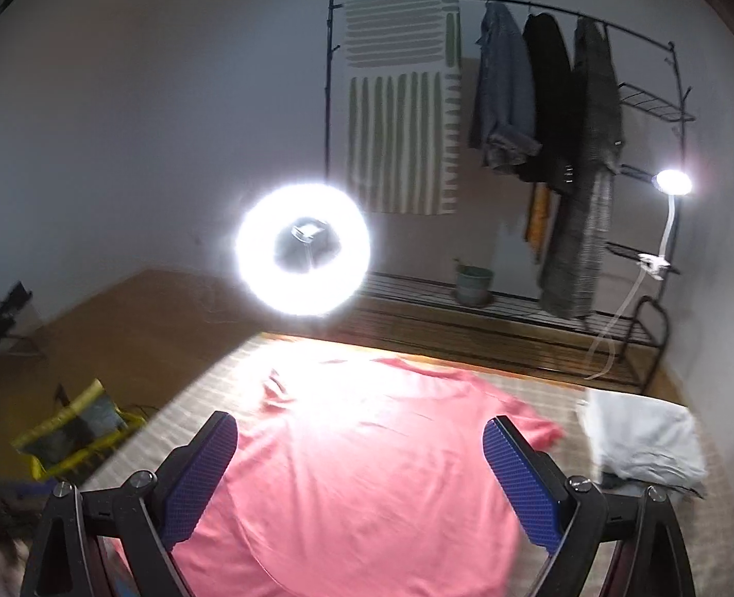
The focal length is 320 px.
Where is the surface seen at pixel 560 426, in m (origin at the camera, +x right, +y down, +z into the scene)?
(0.337, 0.212, 0.440)

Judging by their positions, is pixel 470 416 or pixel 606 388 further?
pixel 606 388

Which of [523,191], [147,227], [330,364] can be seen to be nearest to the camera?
[330,364]

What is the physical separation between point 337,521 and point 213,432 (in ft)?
1.016

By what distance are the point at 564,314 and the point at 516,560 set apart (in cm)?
76.6

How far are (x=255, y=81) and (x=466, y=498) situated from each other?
198.4 cm

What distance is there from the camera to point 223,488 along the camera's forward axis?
338 millimetres

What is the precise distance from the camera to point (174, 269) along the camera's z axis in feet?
7.066

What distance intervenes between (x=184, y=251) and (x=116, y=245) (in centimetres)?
57.1

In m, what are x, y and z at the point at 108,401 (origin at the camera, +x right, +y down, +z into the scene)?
(-0.603, 0.227, 0.525)

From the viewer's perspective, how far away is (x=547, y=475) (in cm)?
6.9

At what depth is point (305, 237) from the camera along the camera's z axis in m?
0.587

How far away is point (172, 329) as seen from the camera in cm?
134.8

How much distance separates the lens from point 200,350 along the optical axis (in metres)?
1.195

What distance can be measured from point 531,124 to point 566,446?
29.39 inches

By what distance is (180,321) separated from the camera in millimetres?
1414

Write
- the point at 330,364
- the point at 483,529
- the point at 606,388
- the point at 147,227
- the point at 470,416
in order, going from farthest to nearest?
the point at 147,227 → the point at 606,388 → the point at 330,364 → the point at 470,416 → the point at 483,529

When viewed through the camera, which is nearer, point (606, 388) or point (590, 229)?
point (590, 229)

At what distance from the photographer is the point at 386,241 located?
5.063ft

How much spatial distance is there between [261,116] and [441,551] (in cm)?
189.6

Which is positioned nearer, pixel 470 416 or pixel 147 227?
pixel 470 416

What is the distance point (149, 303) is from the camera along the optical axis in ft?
5.279

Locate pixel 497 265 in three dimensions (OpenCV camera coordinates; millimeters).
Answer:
(613, -161, 1401)
